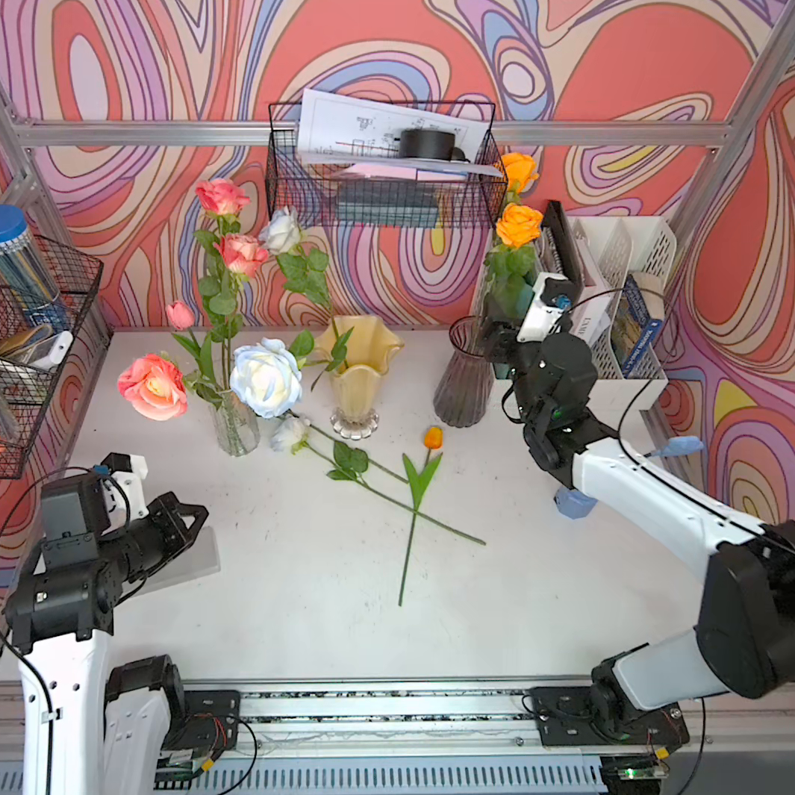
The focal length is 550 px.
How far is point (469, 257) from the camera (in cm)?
113.2
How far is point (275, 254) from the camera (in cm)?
82.0
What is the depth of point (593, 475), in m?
0.590
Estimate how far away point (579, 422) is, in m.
0.658
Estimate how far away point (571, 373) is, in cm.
60.1
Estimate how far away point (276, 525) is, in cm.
94.0
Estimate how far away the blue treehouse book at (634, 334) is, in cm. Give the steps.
Endpoints: (621, 374), (647, 293)
True size ≈ 16.1 cm
Size in pixels = √((647 − 621)² + (374 − 293)²) = 85 px
Depth = focal length × true size ÷ size in pixels = 550 × 16.1 ÷ 85 = 104.2 cm
